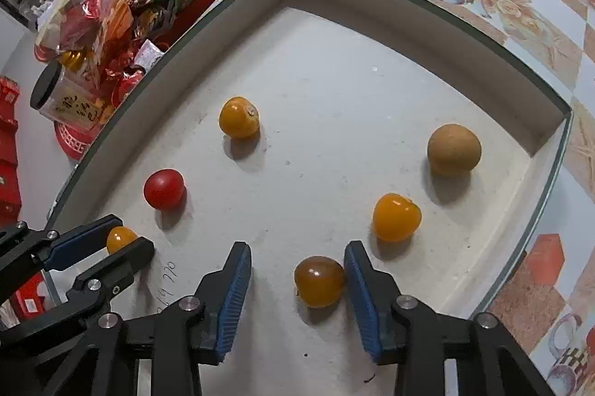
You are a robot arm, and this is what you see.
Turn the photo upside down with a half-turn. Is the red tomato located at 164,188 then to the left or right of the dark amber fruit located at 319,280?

right

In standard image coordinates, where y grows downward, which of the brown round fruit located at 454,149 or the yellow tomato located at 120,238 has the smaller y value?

the brown round fruit

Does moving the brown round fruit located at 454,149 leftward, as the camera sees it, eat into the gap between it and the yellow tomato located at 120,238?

yes

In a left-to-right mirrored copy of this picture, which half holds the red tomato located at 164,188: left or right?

right

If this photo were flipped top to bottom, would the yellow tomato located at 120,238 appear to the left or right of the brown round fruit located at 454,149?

left

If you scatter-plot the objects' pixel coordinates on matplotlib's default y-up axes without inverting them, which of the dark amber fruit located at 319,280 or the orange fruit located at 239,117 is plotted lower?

the orange fruit

